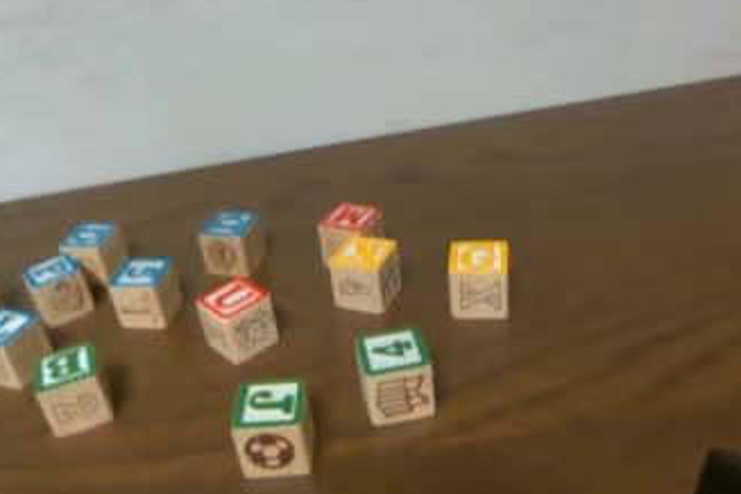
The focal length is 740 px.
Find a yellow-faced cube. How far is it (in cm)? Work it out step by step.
Pixel: (365, 273)
Endpoints: (364, 236), (364, 311)
Span in the image = 311 - 236 = 75 px
Physical span ≈ 4.2 cm
Distance = focal length · physical span / span in the image = 740 · 4.2 / 75 = 41.4 cm
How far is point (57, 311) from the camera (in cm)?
44.3
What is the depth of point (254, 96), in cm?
59.8
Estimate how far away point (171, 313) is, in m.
0.43
